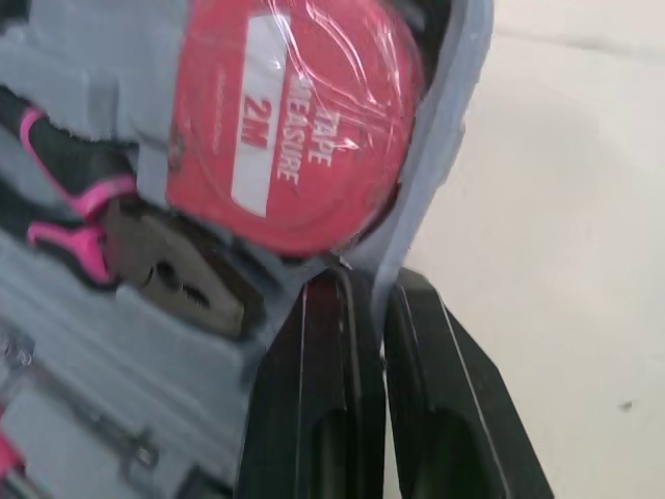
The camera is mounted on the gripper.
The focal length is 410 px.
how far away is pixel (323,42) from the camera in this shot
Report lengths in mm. approx. 72mm
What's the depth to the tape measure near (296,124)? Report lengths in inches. approx. 3.1in
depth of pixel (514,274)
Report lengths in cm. approx. 14.9cm
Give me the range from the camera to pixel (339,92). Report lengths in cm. approx. 7.3cm
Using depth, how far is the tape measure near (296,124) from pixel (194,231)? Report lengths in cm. approx. 4.4cm
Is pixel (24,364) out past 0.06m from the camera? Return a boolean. true
